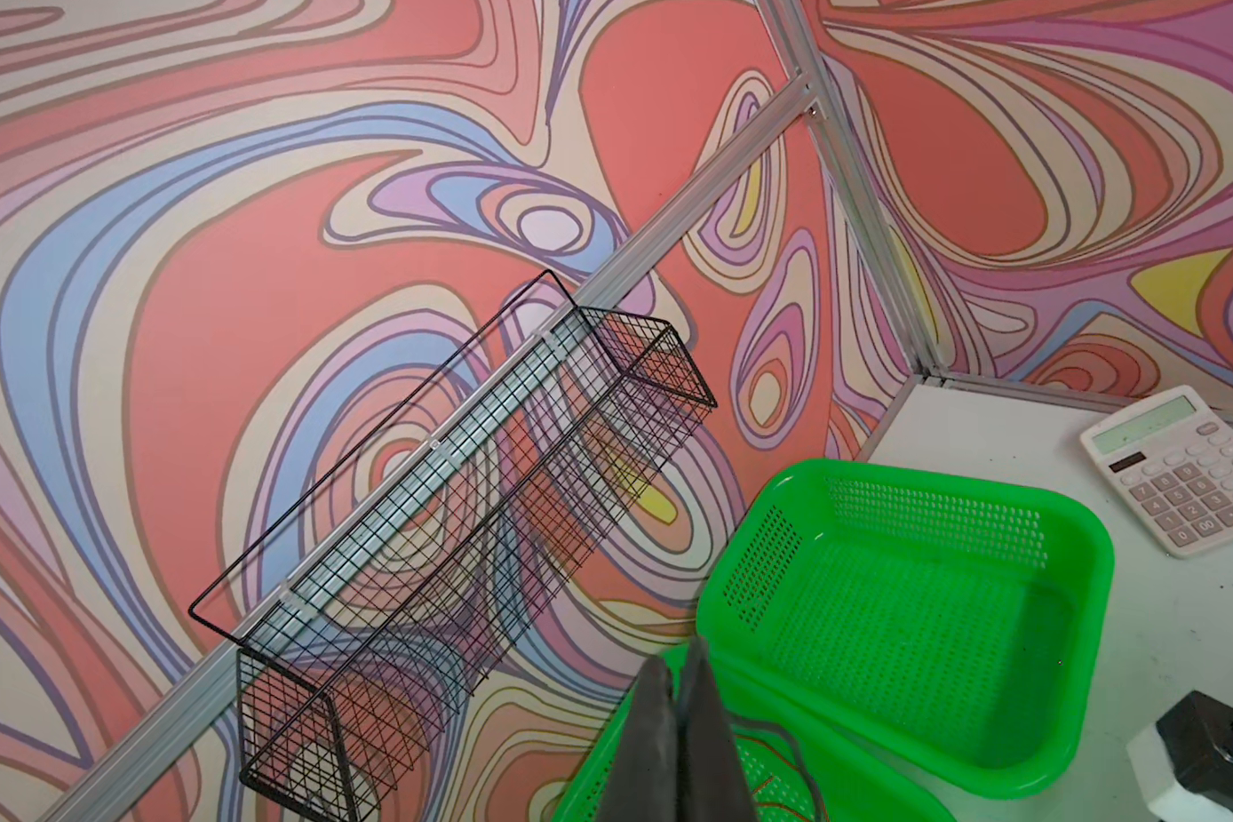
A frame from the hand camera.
**Compared with the spot now at the image centre, does the calculator slip out of the picture earlier or later when the camera turns left?**
earlier

**In normalised coordinates running from -1 at the right edge to +1 at the left edge, is the calculator's horizontal coordinate negative or positive?**
negative

**Suppose two copies of the perforated green plastic basket at pixel x=905, y=594 slid sideways at the same speed in opposite directions. Which way, left or right, is the one that exits the photo first going?**
right

**If the ratio of the length of the perforated green plastic basket at pixel x=905, y=594 to the length of the calculator were reported as greater than 1, would that be an error?**
no

**Which direction, right or left, would a camera pan that heads away from the perforated green plastic basket at pixel x=905, y=594?**
left

